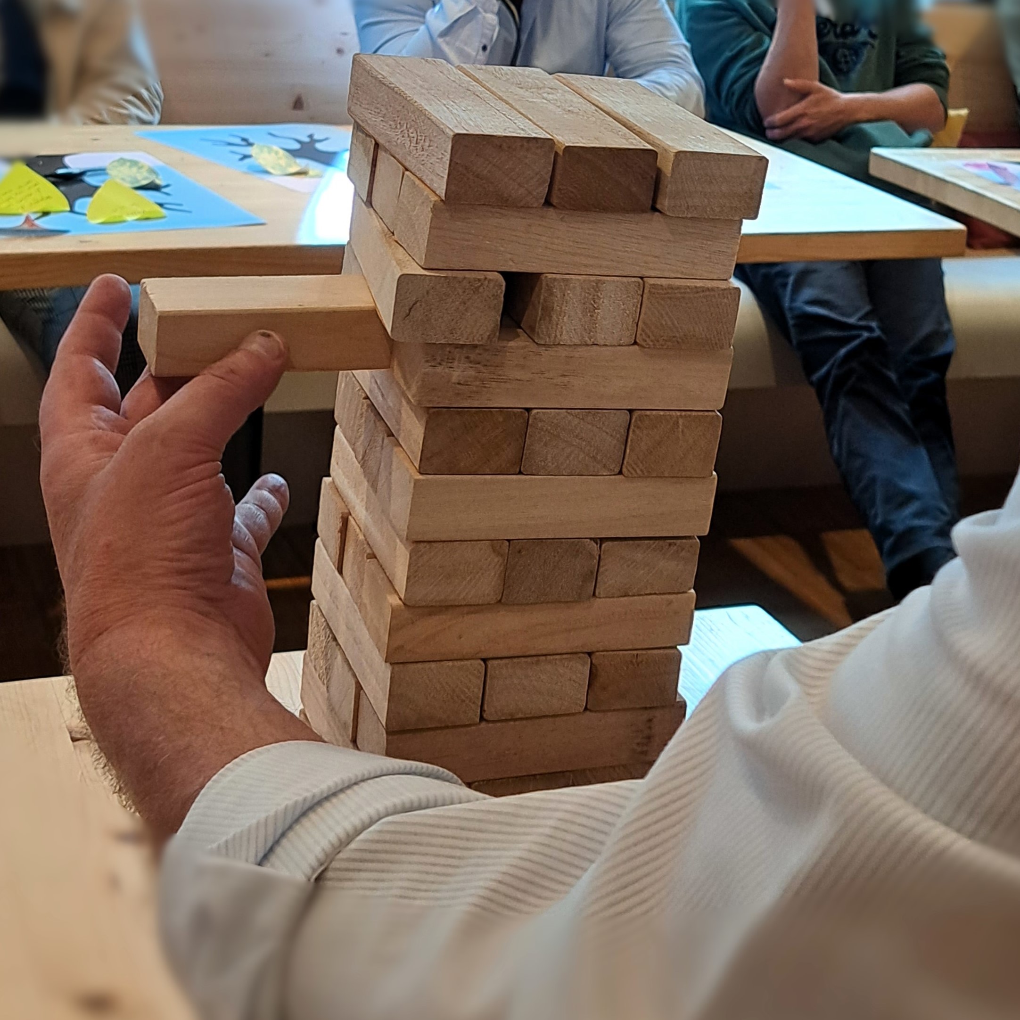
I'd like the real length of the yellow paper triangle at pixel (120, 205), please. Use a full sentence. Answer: The maximum extent of the yellow paper triangle at pixel (120, 205) is roughly 0.3 ft.
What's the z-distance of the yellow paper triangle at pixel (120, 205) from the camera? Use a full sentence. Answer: The distance between the lens and the yellow paper triangle at pixel (120, 205) is 7.9 ft.
